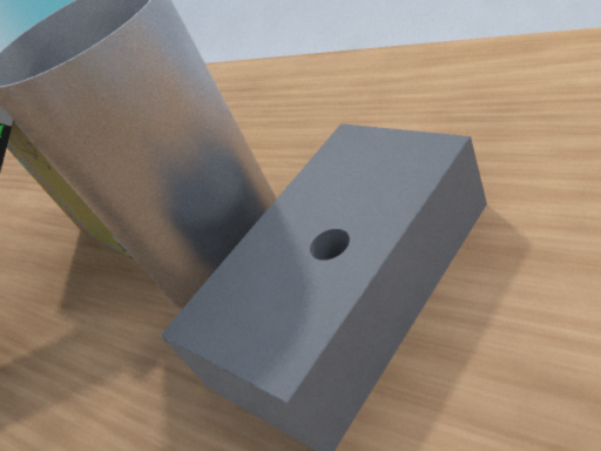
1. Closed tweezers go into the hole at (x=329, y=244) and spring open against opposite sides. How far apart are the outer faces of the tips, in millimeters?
21 millimetres
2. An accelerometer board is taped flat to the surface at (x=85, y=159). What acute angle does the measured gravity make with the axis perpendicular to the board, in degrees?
89°
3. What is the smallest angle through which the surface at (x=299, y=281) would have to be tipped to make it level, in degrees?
0°
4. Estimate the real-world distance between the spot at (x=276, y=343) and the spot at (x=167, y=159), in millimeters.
107 millimetres
